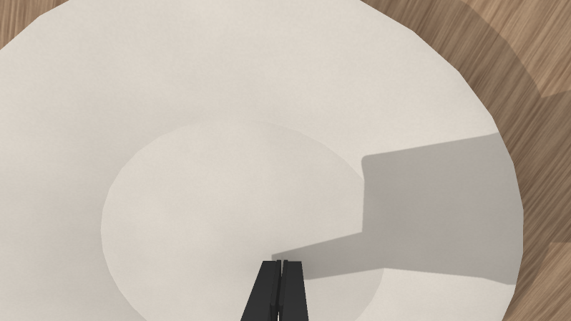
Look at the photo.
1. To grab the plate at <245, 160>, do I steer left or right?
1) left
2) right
1)
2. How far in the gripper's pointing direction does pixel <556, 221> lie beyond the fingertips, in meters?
0.005 meters.
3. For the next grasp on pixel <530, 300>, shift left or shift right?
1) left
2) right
2)
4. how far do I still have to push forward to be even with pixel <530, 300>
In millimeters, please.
6 millimeters.
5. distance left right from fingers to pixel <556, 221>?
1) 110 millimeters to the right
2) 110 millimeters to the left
1)
